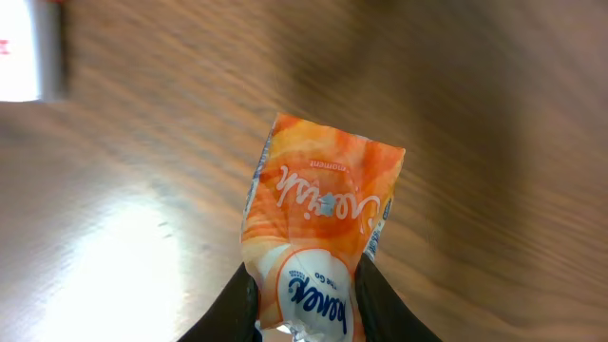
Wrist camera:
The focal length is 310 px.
Q: Estimate the camera's range to the surface at (544,145). Measure in inches. No need to be exact. Don't use digits.
A: ten inches
Q: What is the distance between the surface at (237,94) and the surface at (42,101), measured point to point (inches)? No need to be exact. Don't use digits.
A: four inches
Q: How far does the camera sit from the surface at (237,94) (inches)? No need to be exact. Don't use digits.
A: seven inches
Q: I'm checking: the surface at (355,18) further than 3 inches from the camera?
A: yep
Q: Verify: the surface at (588,320) has smaller depth from the camera than the surface at (510,222).
A: nope
Q: So how far is the surface at (544,145) from the surface at (588,320) (inches)? No need to be exact. Don't use digits.
A: seven inches
